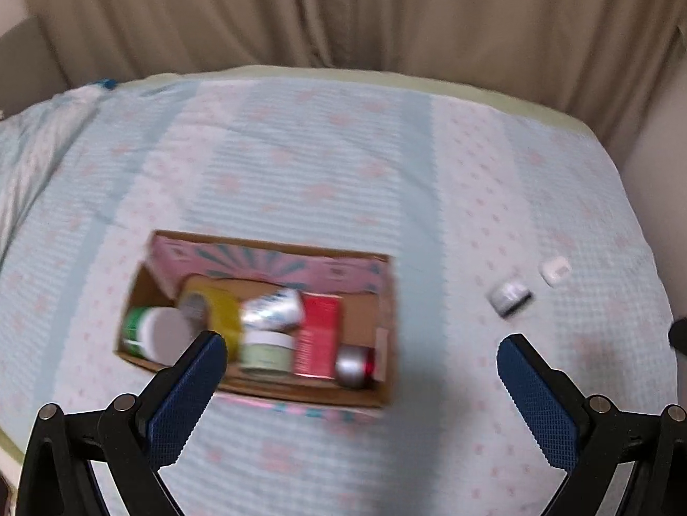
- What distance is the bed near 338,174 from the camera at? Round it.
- 53 cm
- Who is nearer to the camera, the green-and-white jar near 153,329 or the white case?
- the green-and-white jar
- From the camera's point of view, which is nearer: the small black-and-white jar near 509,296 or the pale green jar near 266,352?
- the pale green jar
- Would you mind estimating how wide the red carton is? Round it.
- 5 cm
